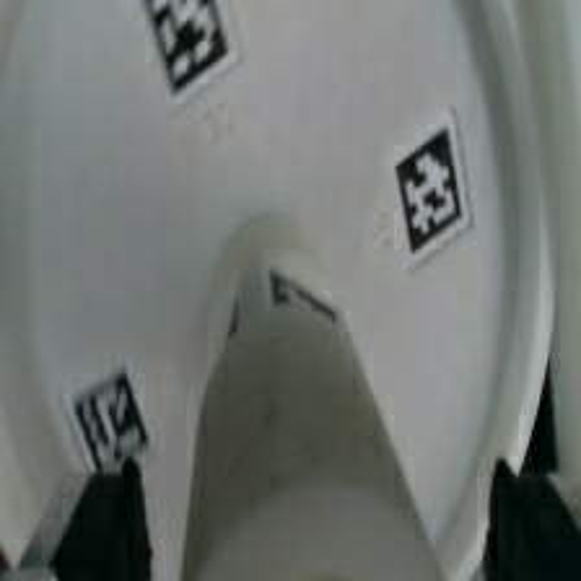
**Find the real distance, not the image one, between the disc at 338,105 and the cylinder at 299,390. Report lengths in inches.**
3.2

**Find the real distance, not the image one, between pixel 37,92 and pixel 63,335. Report lengths in inches.**
1.8

**Find the real distance, not the image one, between pixel 149,405 and pixel 307,424. Report lengths in inches.**
3.9

**Find the real distance, not the image one, between pixel 325,182 and pixel 501,442. Report lengths in inches.**
3.6

